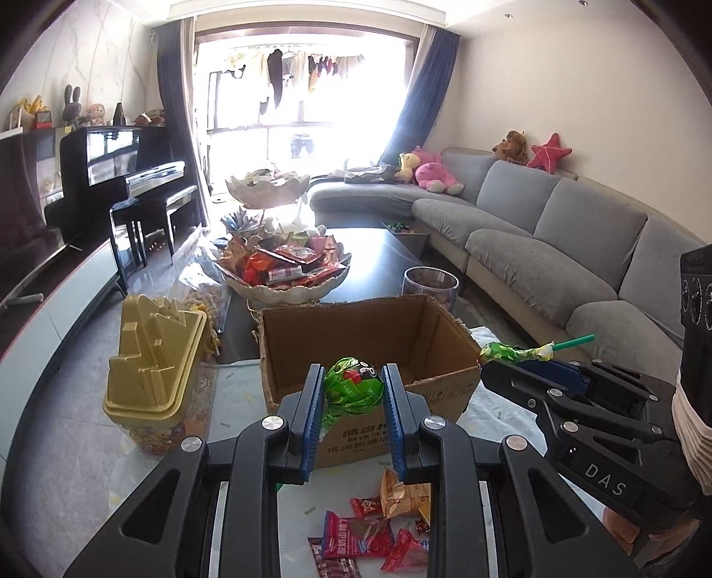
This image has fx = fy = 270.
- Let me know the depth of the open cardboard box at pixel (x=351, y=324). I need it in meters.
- about 0.362 m
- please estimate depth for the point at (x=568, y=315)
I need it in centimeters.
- about 76.3 cm
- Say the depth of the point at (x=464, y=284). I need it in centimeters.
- about 147.0 cm
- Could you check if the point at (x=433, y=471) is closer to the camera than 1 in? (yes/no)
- no
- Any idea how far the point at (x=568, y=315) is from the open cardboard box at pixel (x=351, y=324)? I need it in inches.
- about 34.6 in
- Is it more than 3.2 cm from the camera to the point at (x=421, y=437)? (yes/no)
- yes
